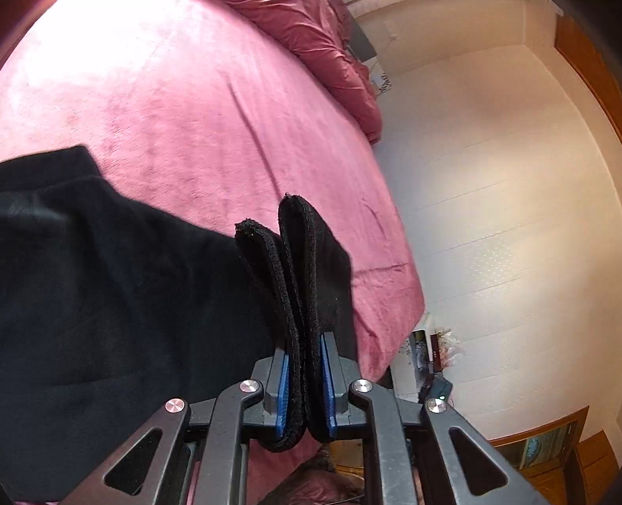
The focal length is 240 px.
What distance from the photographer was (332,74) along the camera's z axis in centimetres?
91.2

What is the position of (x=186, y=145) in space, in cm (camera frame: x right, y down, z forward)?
(-14.1, -12.6, 23.7)

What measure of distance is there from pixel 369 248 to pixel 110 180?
626mm

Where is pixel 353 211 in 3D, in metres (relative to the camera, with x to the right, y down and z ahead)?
(0.114, -0.110, 0.648)

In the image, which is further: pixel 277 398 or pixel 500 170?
pixel 500 170

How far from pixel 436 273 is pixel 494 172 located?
3.423 feet

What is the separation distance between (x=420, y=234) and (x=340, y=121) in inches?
49.11

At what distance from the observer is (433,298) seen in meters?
1.692

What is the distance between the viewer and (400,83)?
1.967 m

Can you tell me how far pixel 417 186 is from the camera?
189.0 centimetres

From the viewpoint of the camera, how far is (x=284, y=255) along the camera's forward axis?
13.3 cm

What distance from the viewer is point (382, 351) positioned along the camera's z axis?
1.804ft

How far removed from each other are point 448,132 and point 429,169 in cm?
44.9

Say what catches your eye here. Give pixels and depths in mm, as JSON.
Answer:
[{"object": "pink bed", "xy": [184, 115], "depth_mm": 243}]

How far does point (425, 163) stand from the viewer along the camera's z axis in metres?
1.870

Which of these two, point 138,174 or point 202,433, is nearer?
point 202,433

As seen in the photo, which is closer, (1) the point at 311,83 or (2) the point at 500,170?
(1) the point at 311,83

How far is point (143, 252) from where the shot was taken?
144mm
